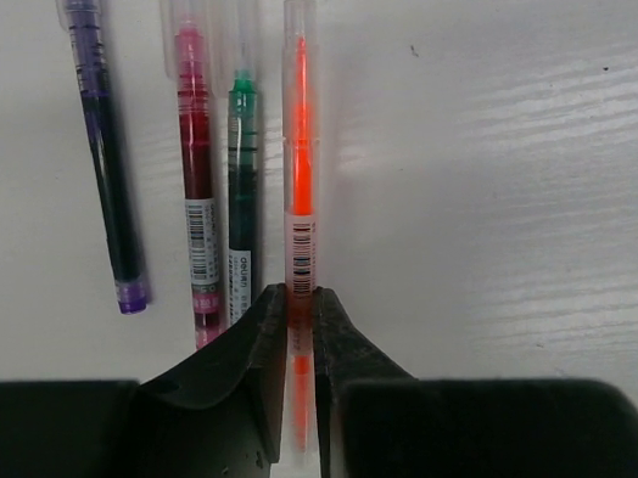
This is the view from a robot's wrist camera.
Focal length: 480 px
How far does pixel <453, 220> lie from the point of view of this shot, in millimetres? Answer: About 154 mm.
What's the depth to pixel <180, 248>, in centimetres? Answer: About 16.8 cm.
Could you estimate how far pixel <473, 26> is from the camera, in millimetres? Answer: About 141 mm.
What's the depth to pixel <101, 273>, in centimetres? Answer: About 17.5 cm.
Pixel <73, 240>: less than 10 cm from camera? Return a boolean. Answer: False
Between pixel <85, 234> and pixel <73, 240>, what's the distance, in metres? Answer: About 0.006 m.
